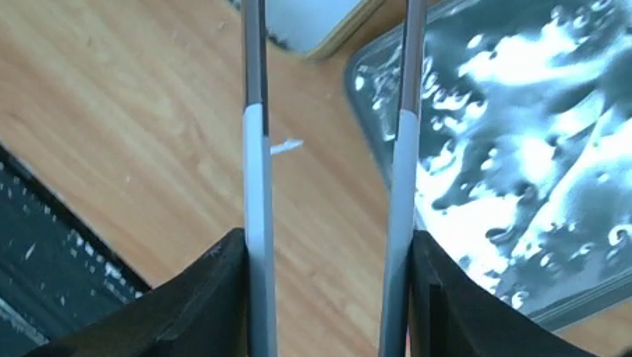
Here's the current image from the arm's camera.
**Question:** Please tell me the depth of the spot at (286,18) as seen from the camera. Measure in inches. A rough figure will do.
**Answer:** Its depth is about 12 in.

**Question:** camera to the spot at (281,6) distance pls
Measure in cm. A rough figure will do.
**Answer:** Depth: 31 cm.

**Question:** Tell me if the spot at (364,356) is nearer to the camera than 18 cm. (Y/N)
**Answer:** N

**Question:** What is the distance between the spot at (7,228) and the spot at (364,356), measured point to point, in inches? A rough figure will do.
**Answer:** Best guess: 9 in.

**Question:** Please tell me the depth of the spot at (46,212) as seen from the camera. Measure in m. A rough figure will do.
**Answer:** Roughly 0.36 m.

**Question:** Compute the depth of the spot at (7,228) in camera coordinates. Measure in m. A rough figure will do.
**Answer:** Close to 0.36 m.

